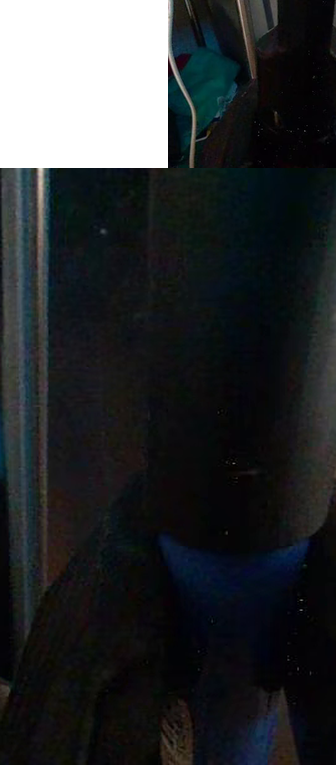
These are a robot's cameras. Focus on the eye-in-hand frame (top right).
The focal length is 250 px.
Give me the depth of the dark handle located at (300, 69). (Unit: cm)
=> 5.5 centimetres
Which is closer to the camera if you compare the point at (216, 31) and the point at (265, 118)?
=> The point at (265, 118)
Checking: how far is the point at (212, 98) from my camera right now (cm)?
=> 56.4 centimetres
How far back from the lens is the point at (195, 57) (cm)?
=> 67.0 centimetres
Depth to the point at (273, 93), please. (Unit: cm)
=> 5.9 centimetres
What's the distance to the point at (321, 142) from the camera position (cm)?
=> 6.1 centimetres
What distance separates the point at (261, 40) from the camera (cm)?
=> 6.0 centimetres
